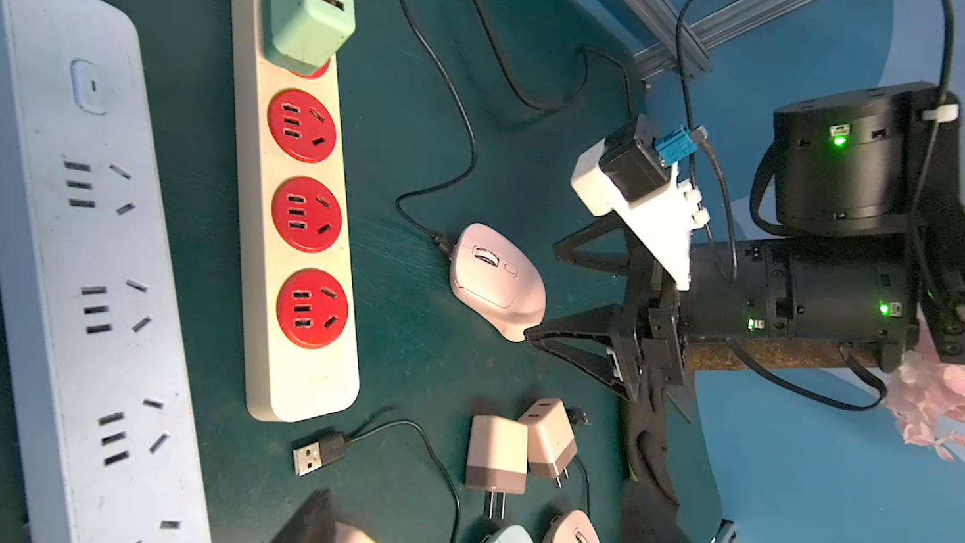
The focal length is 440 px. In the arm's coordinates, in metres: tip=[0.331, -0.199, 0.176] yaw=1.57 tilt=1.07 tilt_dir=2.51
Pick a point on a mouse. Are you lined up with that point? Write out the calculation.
Mouse: pixel (495, 281)
Going straight down, the gripper lands at: (215, 445)
Offset right in the image ≈ 0.163 m
Offset up in the image ≈ 0.094 m
Image right, in the arm's axes = (cos(yaw), sin(yaw)) = (cos(1.57), sin(1.57)) = (0.001, 1.000)
Image up, in the arm's axes = (-sin(yaw), cos(yaw)) = (-1.000, 0.001)
Move = offset right × image right + offset up × image up = 0.163 × (0.001, 1.000) + 0.094 × (-1.000, 0.001) = (-0.094, 0.163) m
Goal = tip + move = (0.331, -0.199) + (-0.094, 0.163) = (0.237, -0.036) m
Length of the move = √((-0.094)² + 0.163²) = 0.188 m
Lined up (within 0.02 m)? 0.188 ≥ 0.02, so no
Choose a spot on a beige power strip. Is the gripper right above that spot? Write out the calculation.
Beige power strip: pixel (292, 250)
Going straight down, the gripper lands at: (215, 445)
Offset right in the image ≈ 0.009 m
Offset up in the image ≈ 0.080 m
Image right, in the arm's axes = (cos(yaw), sin(yaw)) = (cos(1.57), sin(1.57)) = (0.001, 1.000)
Image up, in the arm's axes = (-sin(yaw), cos(yaw)) = (-1.000, 0.001)
Move = offset right × image right + offset up × image up = 0.009 × (0.001, 1.000) + 0.080 × (-1.000, 0.001) = (-0.080, 0.009) m
Goal = tip + move = (0.331, -0.199) + (-0.080, 0.009) = (0.251, -0.190) m
Length of the move = √((-0.080)² + 0.009²) = 0.081 m
Lined up (within 0.02 m)? 0.081 ≥ 0.02, so no
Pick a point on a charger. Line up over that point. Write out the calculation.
Charger: pixel (307, 10)
Going straight down, the gripper lands at: (215, 445)
Offset right in the image ≈ -0.016 m, ignoring height (the point only appears right of the landing spot because of the viewpoint)
Offset up in the image ≈ 0.167 m
Image right, in the arm's axes = (cos(yaw), sin(yaw)) = (cos(1.57), sin(1.57)) = (0.001, 1.000)
Image up, in the arm's axes = (-sin(yaw), cos(yaw)) = (-1.000, 0.001)
Move = offset right × image right + offset up × image up = -0.016 × (0.001, 1.000) + 0.167 × (-1.000, 0.001) = (-0.167, -0.016) m
Goal = tip + move = (0.331, -0.199) + (-0.167, -0.016) = (0.164, -0.215) m
Length of the move = √((-0.167)² + (-0.016)²) = 0.168 m
Lined up before the move (within 0.02 m)? 0.168 ≥ 0.02, so no
